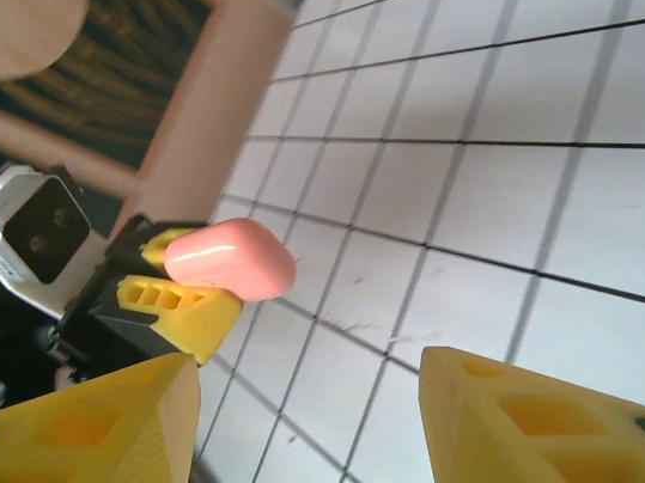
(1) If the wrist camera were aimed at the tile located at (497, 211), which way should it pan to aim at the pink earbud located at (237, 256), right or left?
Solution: left
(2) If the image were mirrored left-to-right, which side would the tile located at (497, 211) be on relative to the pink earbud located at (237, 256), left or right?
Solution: left
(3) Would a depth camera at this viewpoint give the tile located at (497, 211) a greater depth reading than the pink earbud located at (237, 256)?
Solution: yes
